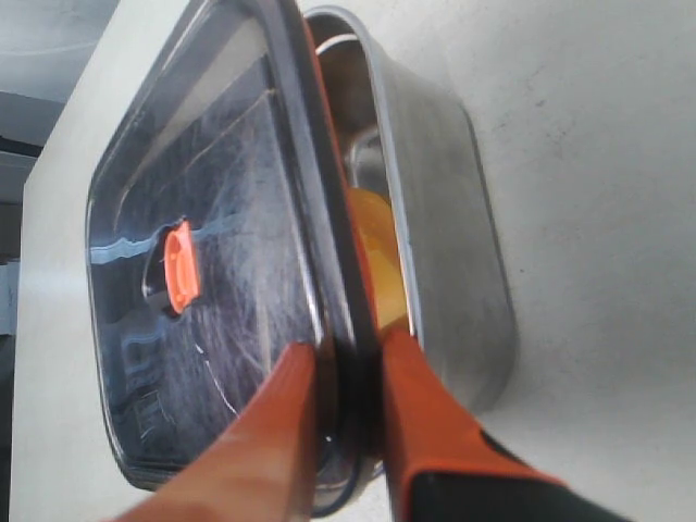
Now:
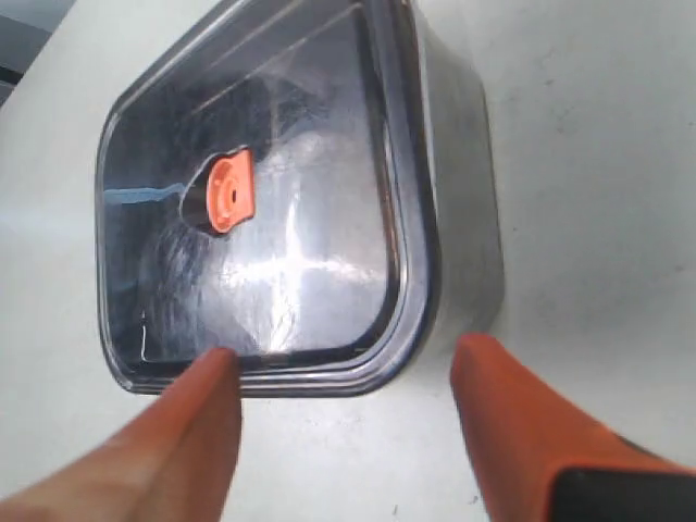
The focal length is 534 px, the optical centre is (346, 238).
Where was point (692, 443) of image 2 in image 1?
out of view
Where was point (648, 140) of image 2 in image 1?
[660, 159]
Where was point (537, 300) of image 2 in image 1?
[557, 353]
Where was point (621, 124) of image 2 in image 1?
[626, 143]
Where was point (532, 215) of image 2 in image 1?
[539, 255]
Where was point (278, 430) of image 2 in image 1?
hidden
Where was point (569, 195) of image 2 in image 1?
[577, 229]
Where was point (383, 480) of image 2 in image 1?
out of view
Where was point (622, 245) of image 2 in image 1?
[646, 284]
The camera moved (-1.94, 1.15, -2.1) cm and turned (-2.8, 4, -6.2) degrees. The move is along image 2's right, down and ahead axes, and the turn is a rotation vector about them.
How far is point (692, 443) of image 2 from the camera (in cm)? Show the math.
In image 1: out of view, so can't triangulate
Depth by eye: about 15.8 cm
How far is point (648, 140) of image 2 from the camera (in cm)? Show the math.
In image 1: (660, 159)
Lens distortion: small
With the camera's turn undone = (660, 159) rotated by (2.8, -4, 6.2) degrees = (621, 167)
Shift in x = 621 - 648 = -27 px
Pixels from centre = 621 - 346 = 275 px
Depth = (focal length * move right - pixels from centre * move ahead) / shift = (534 * (-1.94) - 275 * (-2.1)) / (-27) = (-1035.96 - (-577.5)) / (-27) = -458.46 / (-27) = 17.0 cm
